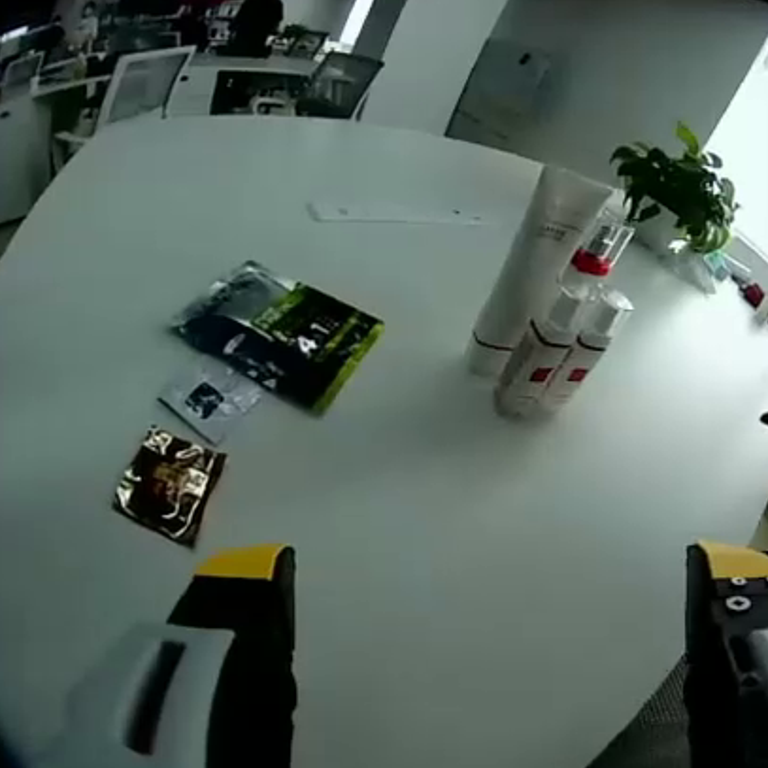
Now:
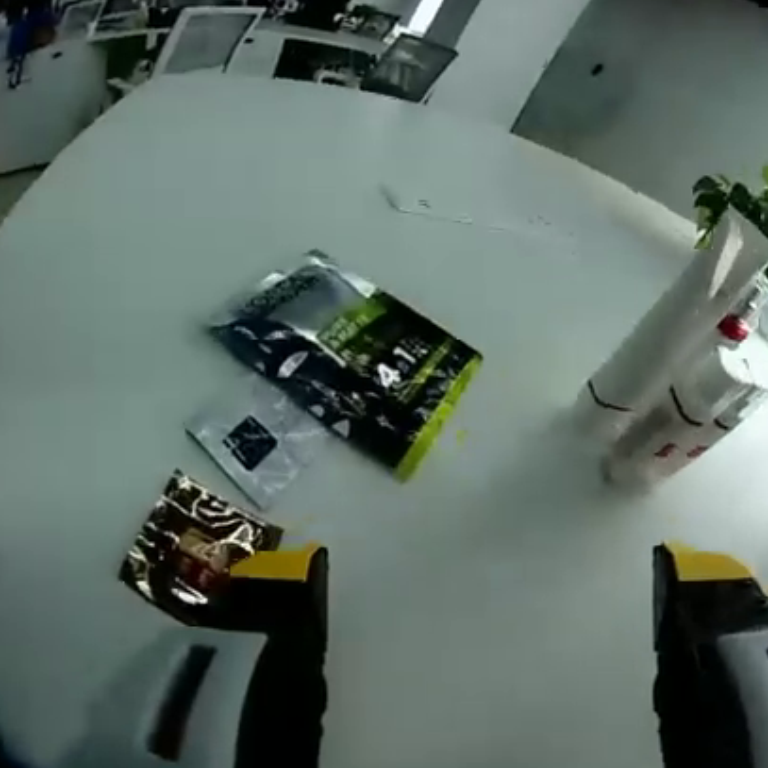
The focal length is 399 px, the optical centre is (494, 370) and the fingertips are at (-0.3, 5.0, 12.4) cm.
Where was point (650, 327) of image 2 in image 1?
[509, 272]
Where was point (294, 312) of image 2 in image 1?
[234, 307]
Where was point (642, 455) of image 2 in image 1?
[521, 382]
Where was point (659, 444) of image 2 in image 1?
[530, 369]
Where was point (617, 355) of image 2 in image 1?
[490, 302]
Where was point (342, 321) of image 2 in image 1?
[270, 310]
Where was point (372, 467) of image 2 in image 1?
[295, 408]
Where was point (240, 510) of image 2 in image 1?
[198, 446]
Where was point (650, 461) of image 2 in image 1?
[529, 385]
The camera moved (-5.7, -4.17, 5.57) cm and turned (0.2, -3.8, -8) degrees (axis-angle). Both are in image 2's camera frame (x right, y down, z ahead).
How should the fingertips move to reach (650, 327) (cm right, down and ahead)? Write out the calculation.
Same point in image 1: (509, 272)
Lens distortion: too large to triangulate
Estimated depth: about 23.2 cm
Right of the camera: about 9.6 cm
Down from the camera: about -2.7 cm
From the fingertips = (right, down, depth) - fingertips = (9.6, -2.7, 23.2) - (-0.3, 5.0, 12.4) = (9.9, -7.7, 10.8) cm
Is that point where the fingertips would close? no
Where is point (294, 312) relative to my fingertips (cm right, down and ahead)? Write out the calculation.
Same point in image 1: (234, 307)
Lens distortion: too large to triangulate
Estimated depth: about 23.4 cm
Right of the camera: about -13.0 cm
Down from the camera: about -3.8 cm
From the fingertips = (right, down, depth) - fingertips = (-13.0, -3.8, 23.4) - (-0.3, 5.0, 12.4) = (-12.7, -8.8, 11.0) cm
Is that point where the fingertips would close? no
